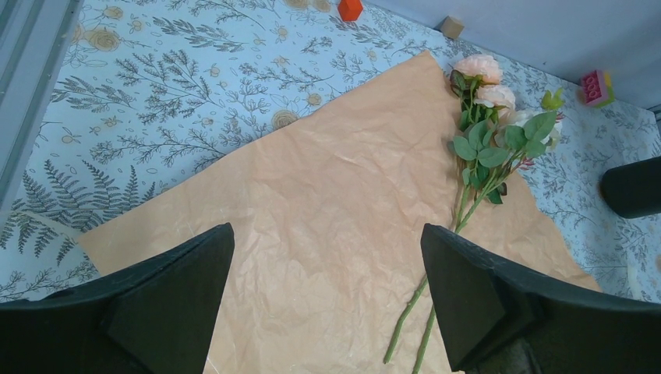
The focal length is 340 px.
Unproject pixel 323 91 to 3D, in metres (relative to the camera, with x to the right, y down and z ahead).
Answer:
(-0.012, -0.134, 0.455)

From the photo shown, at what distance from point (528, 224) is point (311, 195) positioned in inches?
14.32

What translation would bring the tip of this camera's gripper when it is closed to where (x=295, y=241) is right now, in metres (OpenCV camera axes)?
(-0.039, 0.039, 0.229)

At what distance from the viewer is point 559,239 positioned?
21.45 inches

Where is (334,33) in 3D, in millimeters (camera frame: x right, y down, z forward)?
(4, -230, 490)

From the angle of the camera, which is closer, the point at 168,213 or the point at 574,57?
the point at 168,213

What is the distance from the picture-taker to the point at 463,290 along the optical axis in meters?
0.102

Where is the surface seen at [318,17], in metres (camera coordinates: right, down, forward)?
(-0.020, -0.253, 0.486)

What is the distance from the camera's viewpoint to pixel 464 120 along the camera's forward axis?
522 millimetres

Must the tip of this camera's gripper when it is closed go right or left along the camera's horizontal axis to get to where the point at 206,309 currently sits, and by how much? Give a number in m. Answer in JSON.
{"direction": "left", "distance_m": 0.042}

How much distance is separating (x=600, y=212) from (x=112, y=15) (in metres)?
0.814

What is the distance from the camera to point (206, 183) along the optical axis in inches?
13.66

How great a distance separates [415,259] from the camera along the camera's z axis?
0.434m

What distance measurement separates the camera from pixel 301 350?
353 mm

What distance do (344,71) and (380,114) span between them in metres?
0.081

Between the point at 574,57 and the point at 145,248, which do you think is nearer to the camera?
the point at 145,248

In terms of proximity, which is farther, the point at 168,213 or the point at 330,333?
the point at 330,333

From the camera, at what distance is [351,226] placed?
1.354 feet

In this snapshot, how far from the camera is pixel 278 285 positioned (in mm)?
359

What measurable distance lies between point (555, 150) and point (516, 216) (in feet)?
0.601

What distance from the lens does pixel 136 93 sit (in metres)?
0.366

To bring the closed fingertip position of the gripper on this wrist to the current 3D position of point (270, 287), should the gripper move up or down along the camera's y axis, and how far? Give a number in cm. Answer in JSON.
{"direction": "down", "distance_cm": 8.5}

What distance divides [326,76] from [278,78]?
0.070 metres

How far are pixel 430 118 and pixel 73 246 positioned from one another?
0.469 meters

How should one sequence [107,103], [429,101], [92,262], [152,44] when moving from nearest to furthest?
[92,262], [107,103], [152,44], [429,101]

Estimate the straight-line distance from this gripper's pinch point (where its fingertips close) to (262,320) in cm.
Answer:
23.7

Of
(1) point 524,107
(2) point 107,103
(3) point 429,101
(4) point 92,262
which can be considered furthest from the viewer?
(1) point 524,107
